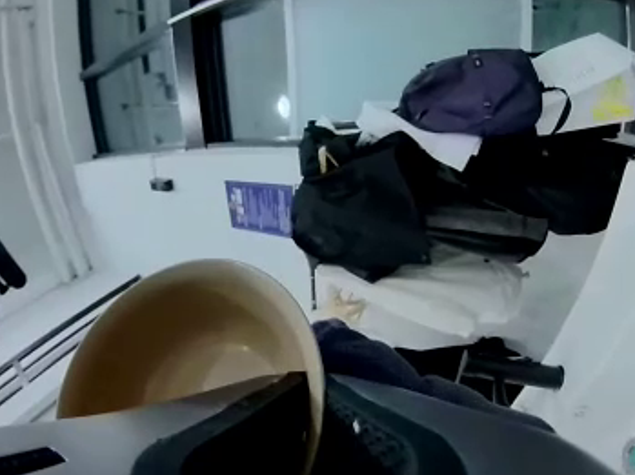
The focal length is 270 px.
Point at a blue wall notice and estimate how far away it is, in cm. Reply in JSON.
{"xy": [261, 206], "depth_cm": 144.5}
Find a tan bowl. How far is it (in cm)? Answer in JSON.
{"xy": [199, 326], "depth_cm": 13.7}
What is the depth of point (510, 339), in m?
1.122
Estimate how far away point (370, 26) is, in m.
1.127
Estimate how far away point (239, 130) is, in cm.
179.3
